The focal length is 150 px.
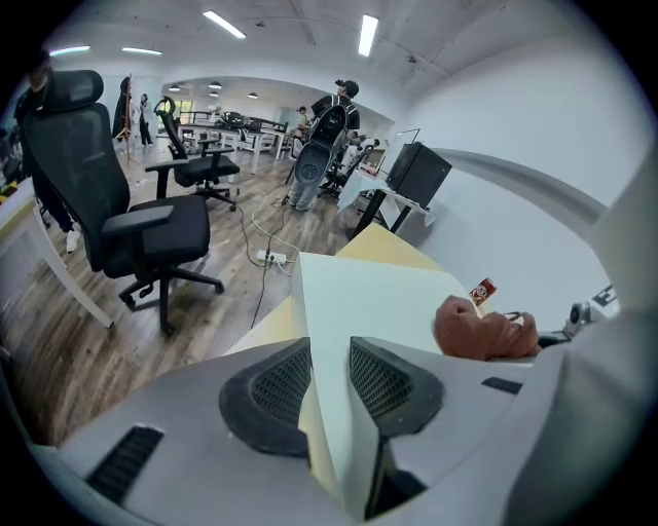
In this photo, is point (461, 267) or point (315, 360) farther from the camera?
point (461, 267)

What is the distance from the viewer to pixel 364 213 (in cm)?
165.7

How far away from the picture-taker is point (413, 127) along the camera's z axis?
2270mm

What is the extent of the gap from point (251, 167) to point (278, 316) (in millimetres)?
3419

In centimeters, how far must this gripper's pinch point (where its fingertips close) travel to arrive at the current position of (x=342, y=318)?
1.9

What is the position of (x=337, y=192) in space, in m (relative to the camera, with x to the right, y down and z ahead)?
(0.150, -1.369, 2.906)

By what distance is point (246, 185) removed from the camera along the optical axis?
77.31 inches

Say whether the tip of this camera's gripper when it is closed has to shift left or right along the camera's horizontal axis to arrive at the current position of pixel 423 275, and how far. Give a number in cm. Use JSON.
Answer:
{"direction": "right", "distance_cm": 14.4}

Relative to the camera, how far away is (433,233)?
1.466 meters

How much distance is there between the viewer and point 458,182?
1.238m

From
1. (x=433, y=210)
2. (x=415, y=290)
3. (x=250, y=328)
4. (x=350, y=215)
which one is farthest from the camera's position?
(x=350, y=215)

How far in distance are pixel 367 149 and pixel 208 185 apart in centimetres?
237.3

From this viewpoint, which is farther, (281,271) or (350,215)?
(350,215)

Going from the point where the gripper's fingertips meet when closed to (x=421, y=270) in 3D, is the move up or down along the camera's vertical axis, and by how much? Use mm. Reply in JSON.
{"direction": "up", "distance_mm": 38}

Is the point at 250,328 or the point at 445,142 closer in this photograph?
the point at 250,328

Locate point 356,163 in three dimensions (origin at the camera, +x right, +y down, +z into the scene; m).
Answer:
(0.446, -1.679, 2.376)

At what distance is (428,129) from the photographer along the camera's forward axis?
1.765 m

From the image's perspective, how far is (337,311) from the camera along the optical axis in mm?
132

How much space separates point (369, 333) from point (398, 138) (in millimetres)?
3708

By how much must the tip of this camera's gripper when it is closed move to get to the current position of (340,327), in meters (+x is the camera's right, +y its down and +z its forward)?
(0.001, 0.001, 0.012)

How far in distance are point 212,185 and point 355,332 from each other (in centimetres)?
213.8

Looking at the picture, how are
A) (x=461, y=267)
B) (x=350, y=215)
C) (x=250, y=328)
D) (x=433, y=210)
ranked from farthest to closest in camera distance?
(x=350, y=215)
(x=433, y=210)
(x=461, y=267)
(x=250, y=328)

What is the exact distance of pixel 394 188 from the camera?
126.0 centimetres

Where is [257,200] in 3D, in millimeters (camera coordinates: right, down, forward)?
(-900, -760, 1753)

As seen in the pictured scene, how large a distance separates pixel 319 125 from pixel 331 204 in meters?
1.336

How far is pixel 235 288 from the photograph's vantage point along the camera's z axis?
0.919 meters

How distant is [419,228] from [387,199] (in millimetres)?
1516
